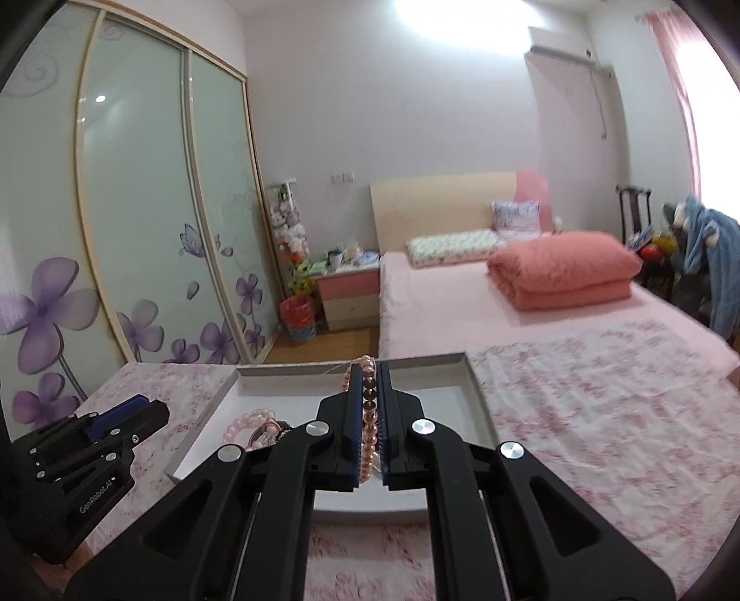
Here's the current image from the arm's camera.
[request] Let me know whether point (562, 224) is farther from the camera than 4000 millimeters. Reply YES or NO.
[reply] NO.
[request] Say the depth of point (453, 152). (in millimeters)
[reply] 1984 millimeters.
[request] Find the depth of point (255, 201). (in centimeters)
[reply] 207.0 centimeters.
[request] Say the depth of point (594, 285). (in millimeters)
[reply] 969 millimeters.
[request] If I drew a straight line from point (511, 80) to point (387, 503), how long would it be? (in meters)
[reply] 2.815 meters.
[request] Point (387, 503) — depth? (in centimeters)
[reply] 20.3 centimeters.
